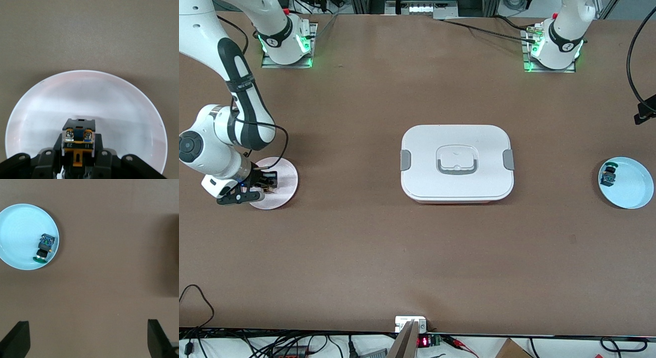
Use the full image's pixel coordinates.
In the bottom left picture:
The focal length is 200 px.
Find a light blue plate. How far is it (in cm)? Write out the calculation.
Position in the image: (8, 233)
Endpoints: (25, 204), (25, 269)
Size in pixels = 269 − 204 = 65 px
True size ≈ 18.4 cm
Depth = focal length × true size ÷ size in pixels = 200 × 18.4 ÷ 65 = 56.6 cm
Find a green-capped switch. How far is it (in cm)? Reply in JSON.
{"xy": [44, 248], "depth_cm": 54.1}
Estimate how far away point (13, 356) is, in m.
0.12
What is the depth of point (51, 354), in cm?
64.1
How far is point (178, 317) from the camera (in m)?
0.63
